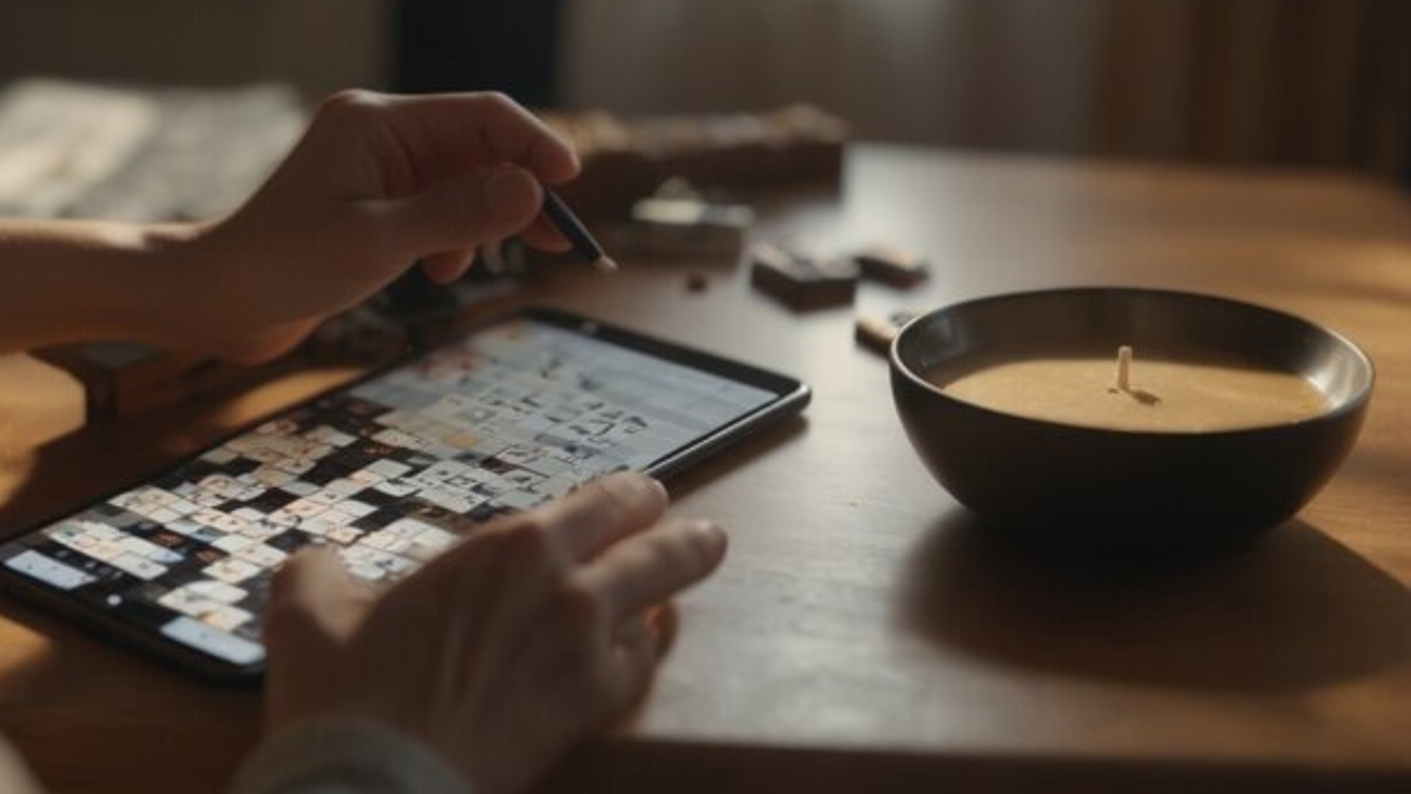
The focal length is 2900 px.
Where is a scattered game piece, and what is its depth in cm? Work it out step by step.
Pixel: (689, 223)
Opposite edges: (632, 218), (747, 228)
Size in pixels = sqrt((747 - 632)^2 + (228 - 218)^2) = 115 px
True size ≈ 4.9 cm
Depth = focal length * true size / size in pixels = 2900 * 4.9 / 115 = 123.6 cm
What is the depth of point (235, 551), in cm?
89.2
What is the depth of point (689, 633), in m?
0.85
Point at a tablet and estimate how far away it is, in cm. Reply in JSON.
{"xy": [377, 478], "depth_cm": 94.4}
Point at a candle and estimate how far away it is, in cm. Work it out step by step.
Pixel: (1140, 389)
Opposite edges: (944, 385), (1327, 404)
Size in pixels = sqrt((1327 - 944)^2 + (404 - 385)^2) = 383 px
True size ≈ 12.1 cm
Depth = focal length * true size / size in pixels = 2900 * 12.1 / 383 = 91.6 cm
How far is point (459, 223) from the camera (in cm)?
101.1
